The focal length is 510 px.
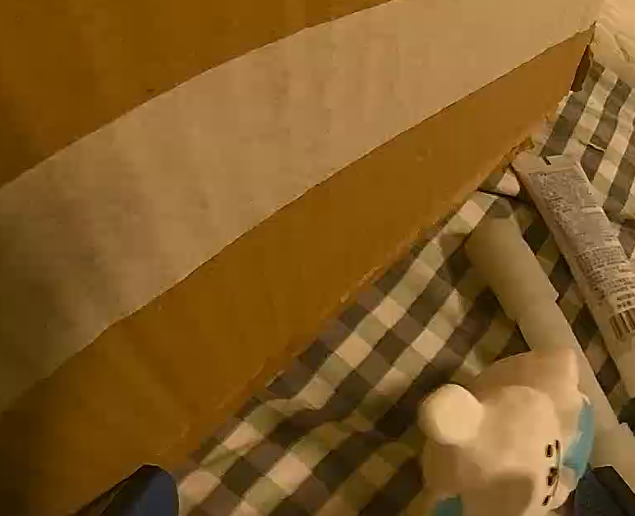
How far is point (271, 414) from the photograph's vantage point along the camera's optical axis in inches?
6.00

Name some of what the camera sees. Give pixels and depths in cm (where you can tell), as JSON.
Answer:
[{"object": "cardboard box", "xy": [109, 94]}, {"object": "white bear toy", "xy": [503, 456], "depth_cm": 10.8}]

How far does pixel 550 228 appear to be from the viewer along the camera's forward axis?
0.19 m

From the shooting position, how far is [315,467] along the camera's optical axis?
138 mm

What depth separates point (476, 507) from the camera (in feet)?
0.35

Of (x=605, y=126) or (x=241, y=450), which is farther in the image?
(x=605, y=126)

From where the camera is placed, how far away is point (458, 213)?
0.20 m

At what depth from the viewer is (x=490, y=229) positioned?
185 millimetres

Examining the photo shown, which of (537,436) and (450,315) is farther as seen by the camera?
(450,315)

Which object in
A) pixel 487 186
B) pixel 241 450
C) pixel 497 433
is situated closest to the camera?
pixel 497 433

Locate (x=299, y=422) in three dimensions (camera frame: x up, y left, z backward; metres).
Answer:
(-0.051, 0.006, -0.151)

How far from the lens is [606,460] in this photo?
0.436 ft

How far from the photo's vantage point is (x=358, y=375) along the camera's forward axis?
16.8cm

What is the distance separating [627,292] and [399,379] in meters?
0.09

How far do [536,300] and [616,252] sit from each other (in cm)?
4.4

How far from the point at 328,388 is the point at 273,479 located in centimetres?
4.2

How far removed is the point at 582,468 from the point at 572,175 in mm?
129

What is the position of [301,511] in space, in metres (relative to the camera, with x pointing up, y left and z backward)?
(-0.070, 0.006, -0.129)
